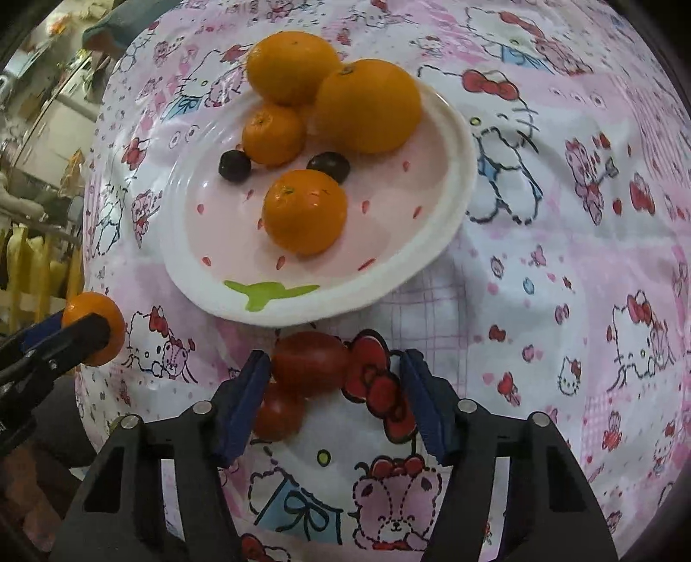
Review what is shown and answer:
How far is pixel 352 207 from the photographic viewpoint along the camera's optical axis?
0.145m

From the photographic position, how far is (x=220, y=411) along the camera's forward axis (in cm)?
7.4

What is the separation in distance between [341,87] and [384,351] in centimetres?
13.5

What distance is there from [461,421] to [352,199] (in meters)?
0.124

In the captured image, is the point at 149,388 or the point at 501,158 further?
the point at 149,388

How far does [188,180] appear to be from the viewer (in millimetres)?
163

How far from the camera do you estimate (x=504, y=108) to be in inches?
4.46

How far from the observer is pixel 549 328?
9.3cm

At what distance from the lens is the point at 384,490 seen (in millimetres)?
103

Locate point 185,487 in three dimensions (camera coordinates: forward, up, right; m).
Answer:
(0.043, -0.048, -0.036)

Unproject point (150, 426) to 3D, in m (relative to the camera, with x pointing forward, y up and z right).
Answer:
(0.064, -0.046, -0.061)

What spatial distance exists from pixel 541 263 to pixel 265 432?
0.527 ft

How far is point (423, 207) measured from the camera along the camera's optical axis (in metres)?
0.123

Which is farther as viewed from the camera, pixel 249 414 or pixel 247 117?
pixel 247 117

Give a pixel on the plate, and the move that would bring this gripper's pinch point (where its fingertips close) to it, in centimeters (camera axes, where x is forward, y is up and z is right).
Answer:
(450, 217), offset (-2.4, 6.7, 4.9)

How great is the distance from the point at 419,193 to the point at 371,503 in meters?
0.163

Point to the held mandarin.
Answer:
(90, 308)

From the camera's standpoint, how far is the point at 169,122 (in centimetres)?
19.4
